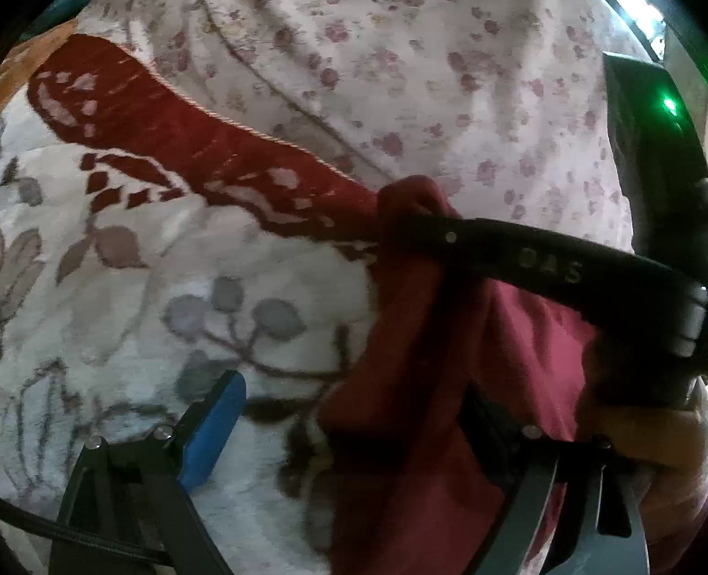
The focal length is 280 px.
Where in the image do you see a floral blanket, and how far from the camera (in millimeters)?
(125, 273), 121 millimeters

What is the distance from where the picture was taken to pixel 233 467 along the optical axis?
0.092m

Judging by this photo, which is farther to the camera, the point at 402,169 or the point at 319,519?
the point at 402,169

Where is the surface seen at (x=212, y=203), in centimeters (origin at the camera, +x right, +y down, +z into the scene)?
(-9.7, -5.9, 16.9)

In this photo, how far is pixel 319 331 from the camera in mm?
148

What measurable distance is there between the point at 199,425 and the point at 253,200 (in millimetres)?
147

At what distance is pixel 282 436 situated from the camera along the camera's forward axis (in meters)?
0.109

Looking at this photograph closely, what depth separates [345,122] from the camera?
0.246 m

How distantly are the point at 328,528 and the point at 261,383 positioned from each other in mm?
76

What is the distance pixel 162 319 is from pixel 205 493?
0.080 m

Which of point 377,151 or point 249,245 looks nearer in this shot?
point 249,245

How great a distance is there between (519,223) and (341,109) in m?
0.246

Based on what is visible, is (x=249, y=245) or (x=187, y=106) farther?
(x=187, y=106)

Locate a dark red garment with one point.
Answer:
(415, 391)

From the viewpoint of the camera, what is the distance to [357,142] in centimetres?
25.8

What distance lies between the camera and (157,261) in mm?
131

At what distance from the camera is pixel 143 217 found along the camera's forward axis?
149 millimetres

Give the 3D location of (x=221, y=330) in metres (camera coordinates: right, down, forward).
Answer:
(-0.064, 0.020, 0.124)

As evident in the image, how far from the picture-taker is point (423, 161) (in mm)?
268
